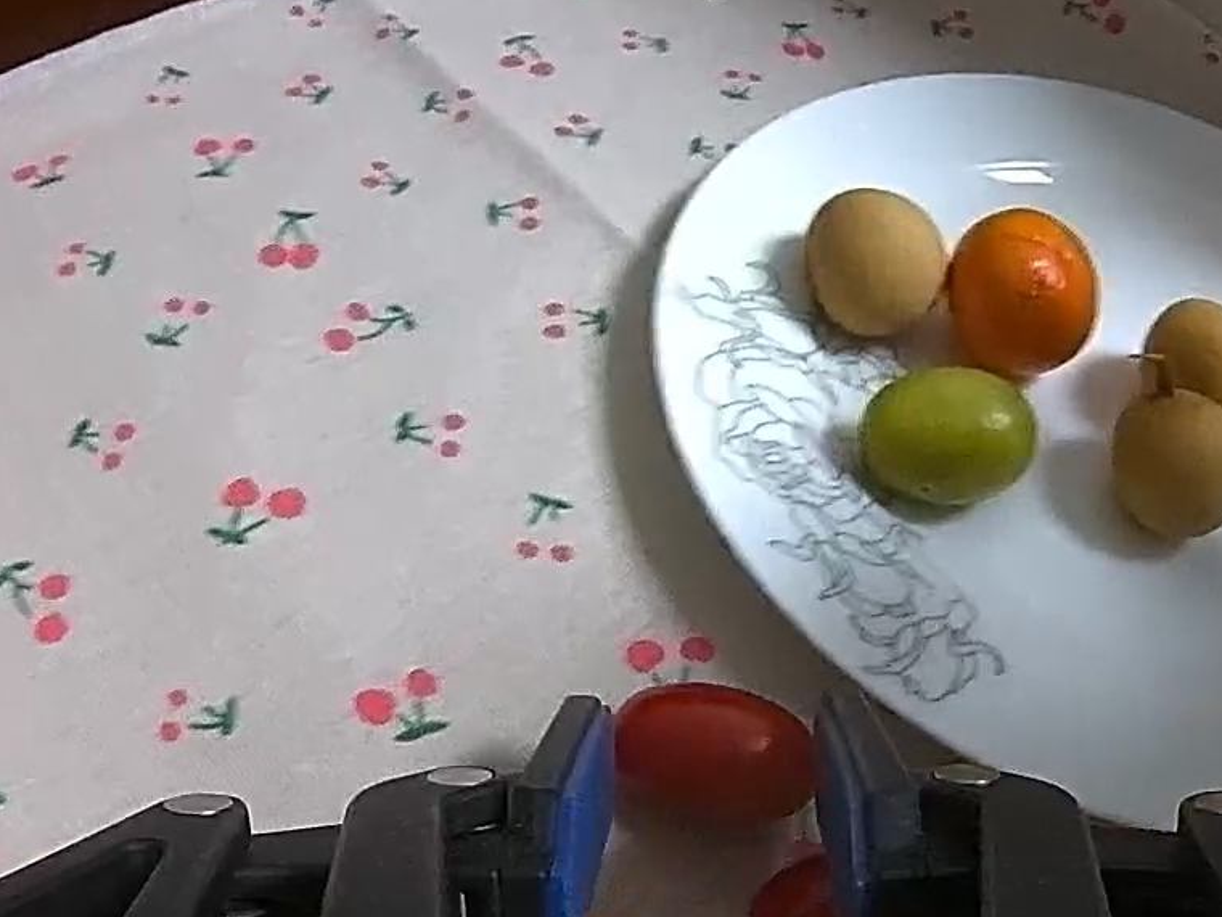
After img = np.fliplr(img), which side of the red tomato located at 713,755 is the green fruit located at 947,436 on, left or right? -> left
Which edge of the photo, left or right, is the white plate located at 1200,676 farther from? -> left
Wedging a spacer between the red tomato located at 713,755 and the green fruit located at 947,436, should it be placed just left or right of the red tomato located at 713,755 in the image? -> right
